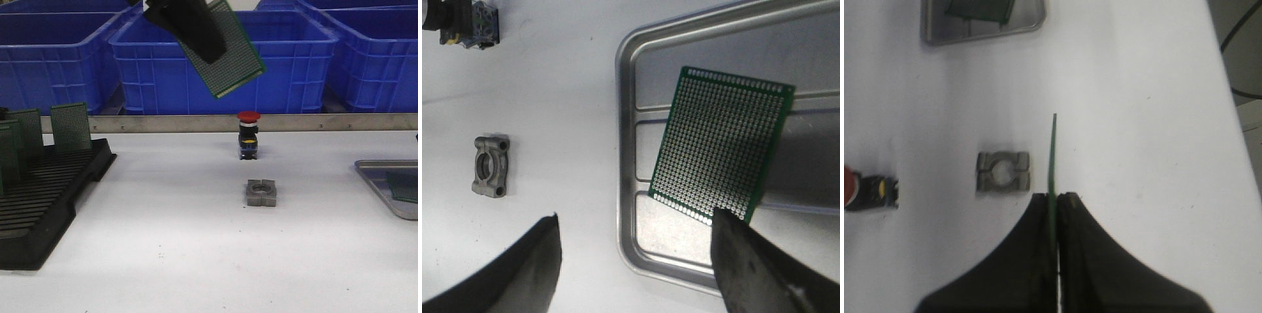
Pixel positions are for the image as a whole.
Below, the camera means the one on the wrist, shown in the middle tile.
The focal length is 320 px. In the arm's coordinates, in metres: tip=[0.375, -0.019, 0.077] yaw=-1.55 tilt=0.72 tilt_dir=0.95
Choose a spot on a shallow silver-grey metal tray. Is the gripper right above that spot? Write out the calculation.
Shallow silver-grey metal tray: pixel (638, 86)
Going straight down, the gripper lands at: (710, 212)
Offset right in the picture ≈ -0.043 m
Offset up in the picture ≈ 0.075 m
Picture right, in the arm's axes = (cos(yaw), sin(yaw)) = (cos(-1.55), sin(-1.55)) = (0.021, -1.000)
Picture up, in the arm's axes = (-sin(yaw), cos(yaw)) = (1.000, 0.021)
Move = offset right × picture right + offset up × picture up = -0.043 × (0.021, -1.000) + 0.075 × (1.000, 0.021) = (0.074, 0.045) m
New position = tip + move = (0.375, -0.019) + (0.074, 0.045) = (0.449, 0.026) m
Distance to move = √(0.074² + 0.045²) = 0.087 m
Lined up (within 0.02 m)? 0.087 ≥ 0.02, so no
